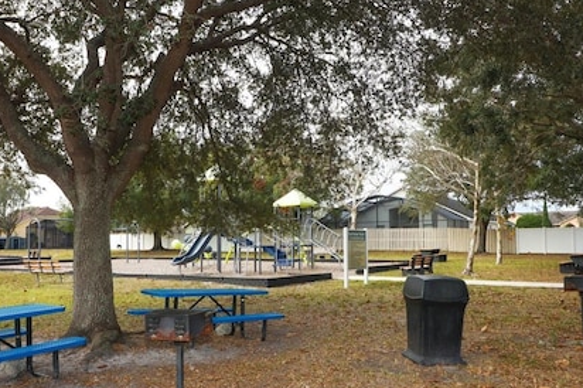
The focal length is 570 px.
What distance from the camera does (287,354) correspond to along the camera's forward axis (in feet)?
22.4

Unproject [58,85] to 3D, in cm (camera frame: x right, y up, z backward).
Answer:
(-295, 137, -720)

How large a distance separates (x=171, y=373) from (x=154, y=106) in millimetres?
3324

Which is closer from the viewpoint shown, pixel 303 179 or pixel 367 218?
pixel 303 179

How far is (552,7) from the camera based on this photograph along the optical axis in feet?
25.7

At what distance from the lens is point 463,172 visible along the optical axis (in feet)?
108

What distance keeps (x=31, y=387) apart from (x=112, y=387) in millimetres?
805

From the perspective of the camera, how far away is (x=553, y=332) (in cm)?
825

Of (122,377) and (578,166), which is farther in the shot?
(578,166)

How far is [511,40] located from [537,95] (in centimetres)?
612

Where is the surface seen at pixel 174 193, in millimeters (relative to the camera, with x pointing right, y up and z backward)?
(-2132, 8, -10327)

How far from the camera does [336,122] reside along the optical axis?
34.0 ft

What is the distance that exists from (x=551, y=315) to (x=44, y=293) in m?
11.0

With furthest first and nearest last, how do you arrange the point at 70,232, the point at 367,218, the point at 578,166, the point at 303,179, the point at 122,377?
the point at 70,232, the point at 367,218, the point at 578,166, the point at 303,179, the point at 122,377

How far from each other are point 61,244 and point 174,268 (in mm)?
50967

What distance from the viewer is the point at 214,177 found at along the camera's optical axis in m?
10.4

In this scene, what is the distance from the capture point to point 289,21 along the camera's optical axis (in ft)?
29.4

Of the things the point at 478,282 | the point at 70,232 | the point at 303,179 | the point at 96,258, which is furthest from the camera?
the point at 70,232

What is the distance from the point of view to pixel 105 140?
7058 mm

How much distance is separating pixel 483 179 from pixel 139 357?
15820 mm

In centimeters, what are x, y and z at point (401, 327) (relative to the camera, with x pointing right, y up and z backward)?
(165, -202, -856)

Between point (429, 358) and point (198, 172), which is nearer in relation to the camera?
point (429, 358)

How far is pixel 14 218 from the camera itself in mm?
59647
